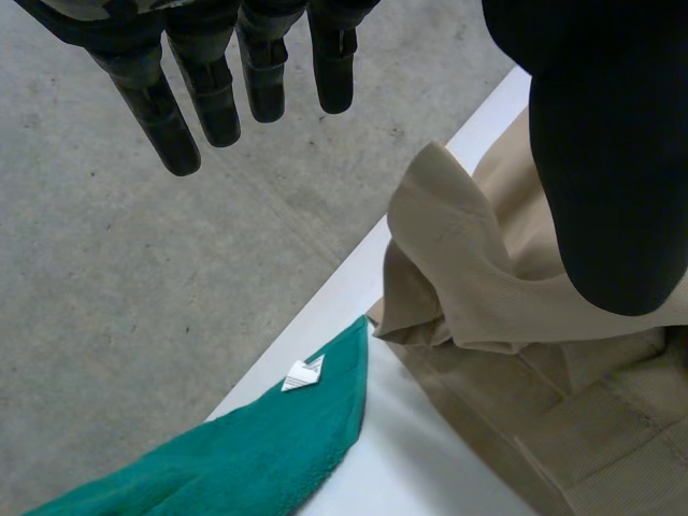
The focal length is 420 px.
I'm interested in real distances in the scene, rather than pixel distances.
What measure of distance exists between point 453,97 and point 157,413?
64.6 centimetres

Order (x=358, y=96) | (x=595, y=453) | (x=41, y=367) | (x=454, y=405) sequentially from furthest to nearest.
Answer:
(x=358, y=96)
(x=41, y=367)
(x=454, y=405)
(x=595, y=453)

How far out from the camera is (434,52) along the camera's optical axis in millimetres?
673

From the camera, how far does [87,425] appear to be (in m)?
0.528

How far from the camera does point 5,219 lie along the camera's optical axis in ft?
1.620

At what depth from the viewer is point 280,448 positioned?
294mm

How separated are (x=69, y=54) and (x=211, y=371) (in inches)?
17.18

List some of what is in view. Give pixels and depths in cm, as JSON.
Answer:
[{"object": "white tag", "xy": [303, 375], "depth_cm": 37.0}, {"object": "green towel", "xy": [248, 453], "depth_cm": 30.8}]

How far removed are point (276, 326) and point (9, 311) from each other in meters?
0.322

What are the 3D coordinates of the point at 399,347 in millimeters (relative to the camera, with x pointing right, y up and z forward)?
(41, -64, 316)

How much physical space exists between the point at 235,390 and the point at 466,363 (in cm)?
40.0

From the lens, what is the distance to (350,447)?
0.884 ft

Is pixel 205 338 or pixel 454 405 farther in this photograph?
pixel 205 338

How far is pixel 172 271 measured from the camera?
1.822 feet

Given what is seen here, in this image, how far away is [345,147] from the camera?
2.063ft

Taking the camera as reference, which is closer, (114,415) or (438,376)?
(438,376)

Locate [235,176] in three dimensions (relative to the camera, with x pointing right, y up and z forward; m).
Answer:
(-0.150, 0.117, 0.579)

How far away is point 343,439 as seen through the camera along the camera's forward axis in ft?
0.889
